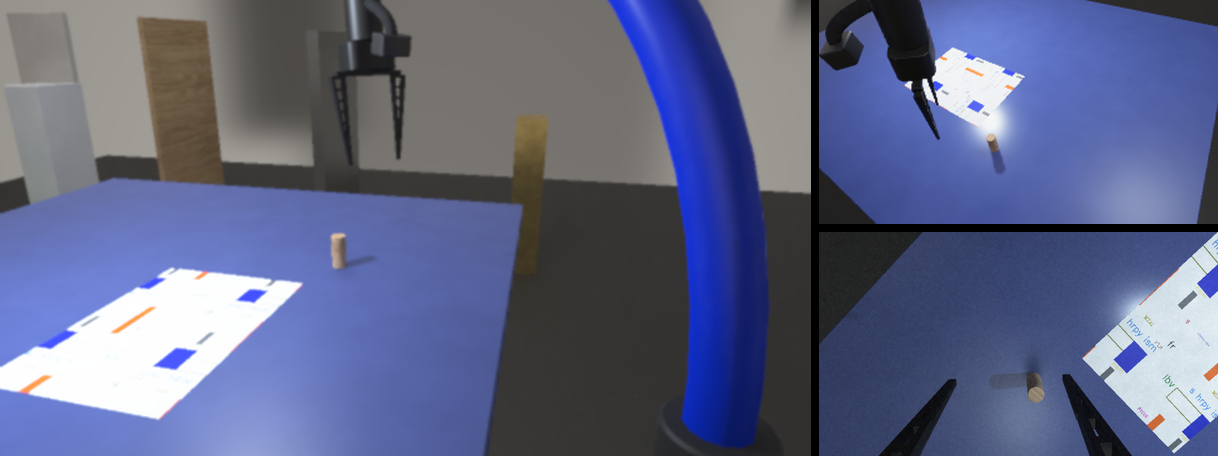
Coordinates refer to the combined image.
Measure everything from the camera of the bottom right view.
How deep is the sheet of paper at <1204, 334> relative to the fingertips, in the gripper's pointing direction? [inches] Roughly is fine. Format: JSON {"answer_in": 6}
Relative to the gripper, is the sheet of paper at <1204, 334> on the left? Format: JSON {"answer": false}
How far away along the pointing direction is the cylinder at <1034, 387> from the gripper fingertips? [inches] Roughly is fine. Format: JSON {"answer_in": 4}
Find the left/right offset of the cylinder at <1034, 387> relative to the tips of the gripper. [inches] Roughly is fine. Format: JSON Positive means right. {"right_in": 1}
